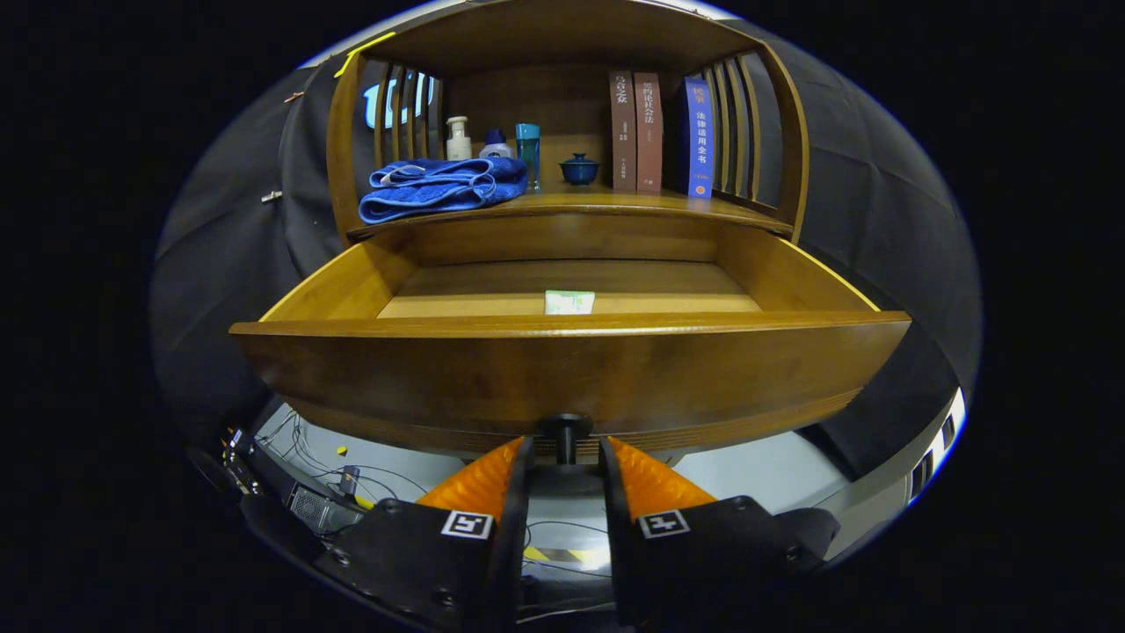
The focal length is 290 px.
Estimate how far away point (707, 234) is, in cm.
40.3
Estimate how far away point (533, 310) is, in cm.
31.8
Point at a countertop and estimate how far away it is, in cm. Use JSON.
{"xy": [616, 204], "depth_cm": 26.7}
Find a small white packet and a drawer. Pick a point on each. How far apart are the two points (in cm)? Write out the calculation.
Small white packet: pixel (569, 301), depth: about 30.6 cm
Drawer: pixel (562, 370), depth: about 12.1 cm
Difference in the image plane: about 5.3 cm
Depth difference = 30.6 - 12.1 = 18.5 cm
Total distance = sqrt(difference in the image plane^2 + depth difference^2) = sqrt(5.3^2 + 18.5^2) = 19.2 cm
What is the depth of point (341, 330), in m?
0.114
